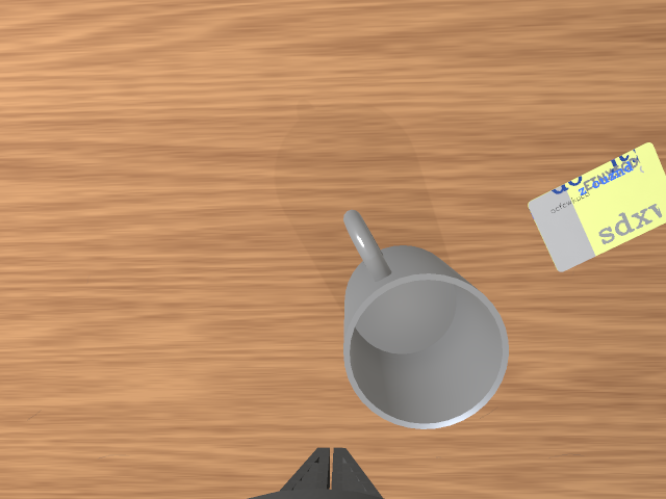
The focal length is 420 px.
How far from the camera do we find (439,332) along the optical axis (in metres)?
0.29

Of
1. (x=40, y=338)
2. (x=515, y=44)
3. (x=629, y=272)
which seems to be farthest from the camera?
(x=40, y=338)

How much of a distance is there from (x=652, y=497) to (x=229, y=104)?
0.41 m

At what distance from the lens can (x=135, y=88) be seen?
0.907 ft

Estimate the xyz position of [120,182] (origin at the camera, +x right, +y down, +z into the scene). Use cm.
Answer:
(-14.5, -4.6, 28.7)

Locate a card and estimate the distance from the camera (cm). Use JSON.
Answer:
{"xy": [603, 207], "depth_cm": 27.8}

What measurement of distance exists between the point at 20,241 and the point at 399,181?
0.878ft

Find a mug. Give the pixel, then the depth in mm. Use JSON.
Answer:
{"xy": [418, 336], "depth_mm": 292}

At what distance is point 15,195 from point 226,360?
0.607 ft

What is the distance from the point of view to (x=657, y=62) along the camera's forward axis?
26.3cm

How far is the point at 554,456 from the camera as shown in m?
0.31

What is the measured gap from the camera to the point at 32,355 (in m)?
0.31

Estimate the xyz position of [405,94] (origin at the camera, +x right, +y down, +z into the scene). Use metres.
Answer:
(0.047, -0.100, 0.271)

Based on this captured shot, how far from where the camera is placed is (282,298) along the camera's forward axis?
0.30 meters

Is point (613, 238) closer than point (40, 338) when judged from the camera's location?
Yes

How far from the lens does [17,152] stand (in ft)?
0.94

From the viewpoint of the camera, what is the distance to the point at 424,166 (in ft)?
0.91

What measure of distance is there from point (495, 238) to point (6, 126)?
0.34 m

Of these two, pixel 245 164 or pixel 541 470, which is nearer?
pixel 245 164
